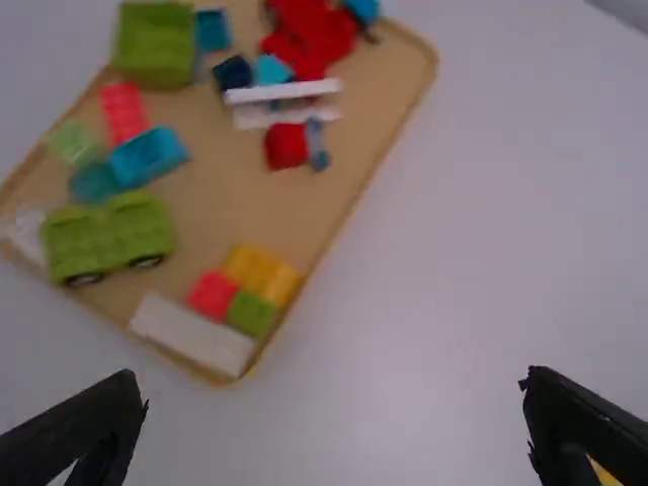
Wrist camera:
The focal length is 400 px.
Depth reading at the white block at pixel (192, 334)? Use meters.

Around 0.316 m.

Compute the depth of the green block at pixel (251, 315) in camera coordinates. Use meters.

Around 0.313 m.

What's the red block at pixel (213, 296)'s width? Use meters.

Around 0.032 m.

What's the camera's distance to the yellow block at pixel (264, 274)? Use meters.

Around 0.326 m.

